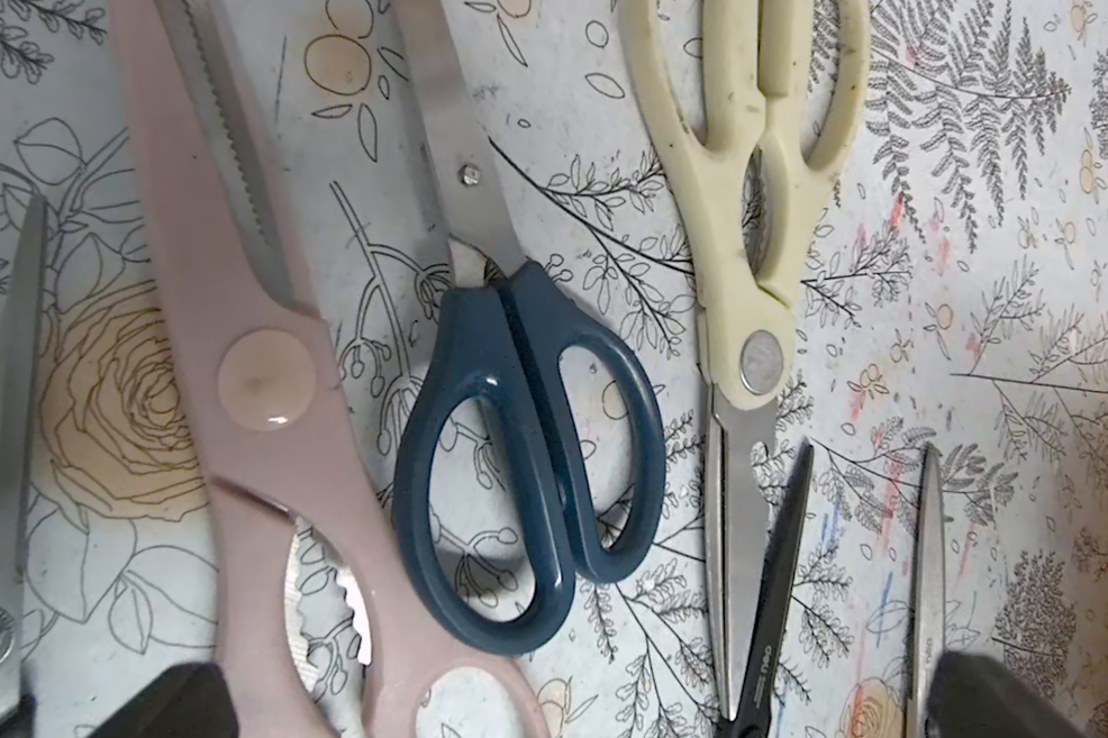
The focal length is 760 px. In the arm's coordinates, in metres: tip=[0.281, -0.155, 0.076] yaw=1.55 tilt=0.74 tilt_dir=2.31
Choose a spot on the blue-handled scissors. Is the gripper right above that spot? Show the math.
Blue-handled scissors: pixel (527, 473)
Spot straight below the gripper: (408, 560)
Gap right in the picture ~ 0.027 m
Gap up in the picture ~ 0.011 m
Picture right, in the arm's axes = (cos(yaw), sin(yaw)) = (cos(1.55), sin(1.55)) = (0.021, 1.000)
Picture up, in the arm's axes = (-sin(yaw), cos(yaw)) = (-1.000, 0.021)
Move = gap right * picture right + gap up * picture up = 0.027 * (0.021, 1.000) + 0.011 * (-1.000, 0.021) = (-0.010, 0.027) m
Goal = tip + move = (0.281, -0.155) + (-0.010, 0.027) = (0.271, -0.128) m
Length of the move = sqrt((-0.010)**2 + 0.027**2) = 0.029 m
Lined up (within 0.02 m)? 0.029 >= 0.02, so no
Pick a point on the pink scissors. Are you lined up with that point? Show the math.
Pink scissors: pixel (257, 377)
Spot straight below the gripper: (408, 560)
Gap right in the picture ~ -0.025 m
Gap up in the picture ~ 0.032 m
Picture right, in the arm's axes = (cos(yaw), sin(yaw)) = (cos(1.55), sin(1.55)) = (0.021, 1.000)
Picture up, in the arm's axes = (-sin(yaw), cos(yaw)) = (-1.000, 0.021)
Move = gap right * picture right + gap up * picture up = -0.025 * (0.021, 1.000) + 0.032 * (-1.000, 0.021) = (-0.033, -0.024) m
Goal = tip + move = (0.281, -0.155) + (-0.033, -0.024) = (0.248, -0.179) m
Length of the move = sqrt((-0.033)**2 + (-0.024)**2) = 0.041 m
Lined up (within 0.02 m)? 0.041 >= 0.02, so no
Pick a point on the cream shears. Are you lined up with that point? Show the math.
Cream shears: pixel (746, 142)
Spot straight below the gripper: (408, 560)
Gap right in the picture ~ 0.089 m
Gap up in the picture ~ 0.079 m
Picture right, in the arm's axes = (cos(yaw), sin(yaw)) = (cos(1.55), sin(1.55)) = (0.021, 1.000)
Picture up, in the arm's axes = (-sin(yaw), cos(yaw)) = (-1.000, 0.021)
Move = gap right * picture right + gap up * picture up = 0.089 * (0.021, 1.000) + 0.079 * (-1.000, 0.021) = (-0.077, 0.091) m
Goal = tip + move = (0.281, -0.155) + (-0.077, 0.091) = (0.204, -0.064) m
Length of the move = sqrt((-0.077)**2 + 0.091**2) = 0.119 m
Lined up (within 0.02 m)? 0.119 >= 0.02, so no
